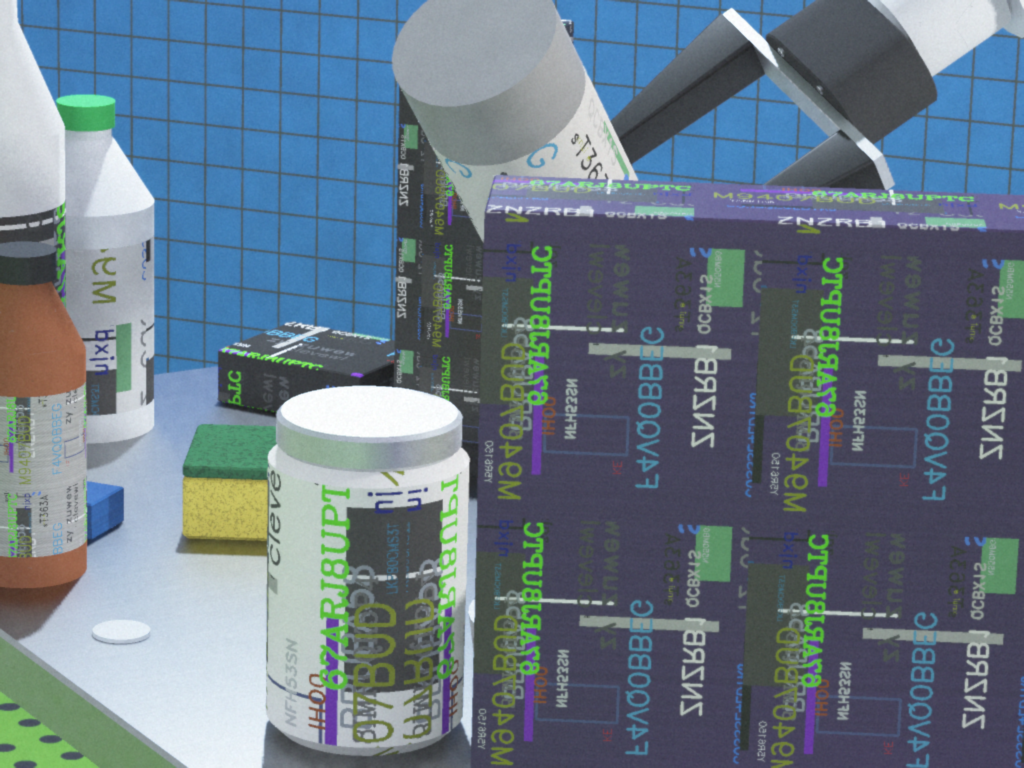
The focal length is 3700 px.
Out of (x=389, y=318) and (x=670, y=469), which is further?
(x=389, y=318)

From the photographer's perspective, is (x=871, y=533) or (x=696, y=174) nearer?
(x=871, y=533)

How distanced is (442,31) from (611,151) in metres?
0.096

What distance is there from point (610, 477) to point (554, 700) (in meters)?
0.085

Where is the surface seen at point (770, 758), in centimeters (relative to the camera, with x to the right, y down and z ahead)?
(9.1, 13.2, 130.2)

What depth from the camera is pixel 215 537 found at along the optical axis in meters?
1.773

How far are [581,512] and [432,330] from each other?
652mm

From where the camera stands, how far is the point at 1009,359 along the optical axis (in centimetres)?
125.7

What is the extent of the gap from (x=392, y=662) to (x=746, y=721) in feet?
0.780

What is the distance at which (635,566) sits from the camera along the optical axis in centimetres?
128.5

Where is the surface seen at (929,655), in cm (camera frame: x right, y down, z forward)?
(14.5, 9.4, 128.8)

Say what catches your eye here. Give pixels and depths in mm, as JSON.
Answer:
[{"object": "box", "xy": [301, 365], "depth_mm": 1966}, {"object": "jar", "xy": [366, 570], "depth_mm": 1484}]

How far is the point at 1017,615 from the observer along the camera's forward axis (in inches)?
50.48

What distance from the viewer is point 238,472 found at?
69.40 inches

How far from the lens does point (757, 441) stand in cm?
127.0

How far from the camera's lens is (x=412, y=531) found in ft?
4.871

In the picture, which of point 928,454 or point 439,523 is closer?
point 928,454

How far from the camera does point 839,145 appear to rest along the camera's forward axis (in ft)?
5.547
